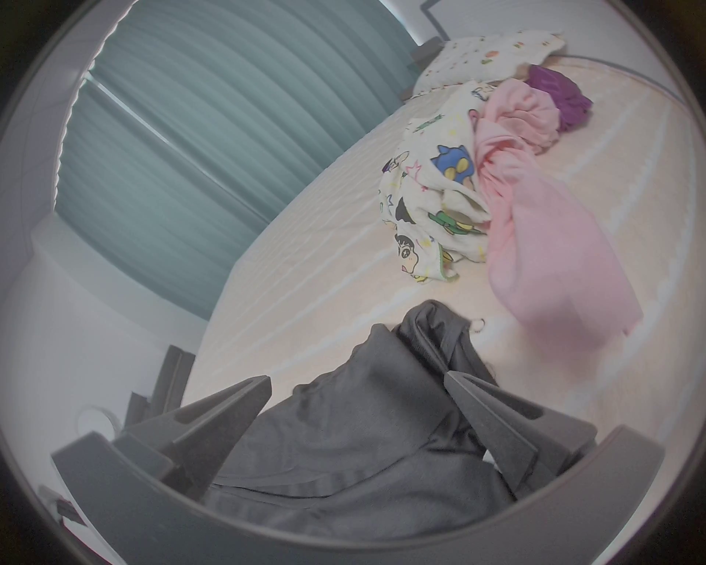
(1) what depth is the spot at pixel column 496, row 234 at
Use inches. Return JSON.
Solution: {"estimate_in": 4.8}
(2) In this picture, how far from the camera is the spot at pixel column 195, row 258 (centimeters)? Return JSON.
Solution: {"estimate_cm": 149.3}
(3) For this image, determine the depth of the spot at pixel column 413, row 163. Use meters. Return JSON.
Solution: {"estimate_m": 0.158}
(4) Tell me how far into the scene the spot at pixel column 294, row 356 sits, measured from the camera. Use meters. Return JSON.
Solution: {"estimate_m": 0.260}
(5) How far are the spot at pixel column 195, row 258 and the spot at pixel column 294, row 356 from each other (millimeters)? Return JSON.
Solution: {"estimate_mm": 1904}
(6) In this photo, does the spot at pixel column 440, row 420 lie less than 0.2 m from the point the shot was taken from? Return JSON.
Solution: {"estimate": true}
